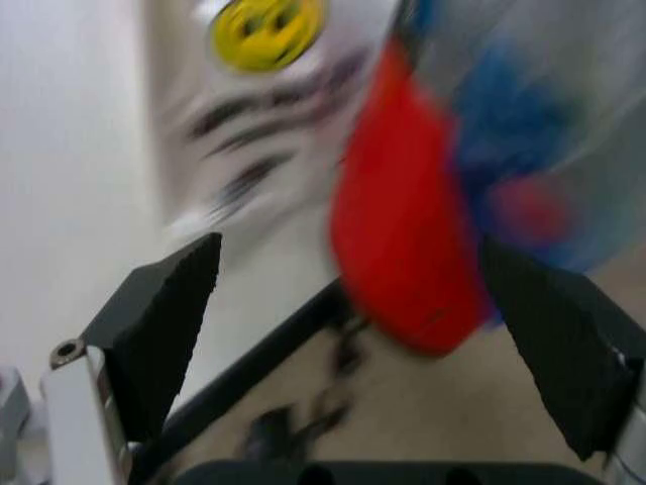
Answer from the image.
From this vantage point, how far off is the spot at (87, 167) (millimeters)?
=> 303 millimeters
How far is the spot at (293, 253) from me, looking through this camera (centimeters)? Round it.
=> 50 centimeters
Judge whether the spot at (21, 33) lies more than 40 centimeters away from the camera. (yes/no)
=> no
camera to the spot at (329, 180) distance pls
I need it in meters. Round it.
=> 0.44 meters
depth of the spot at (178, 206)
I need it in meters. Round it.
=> 0.35 meters
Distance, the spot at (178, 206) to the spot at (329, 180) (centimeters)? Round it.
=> 19 centimeters
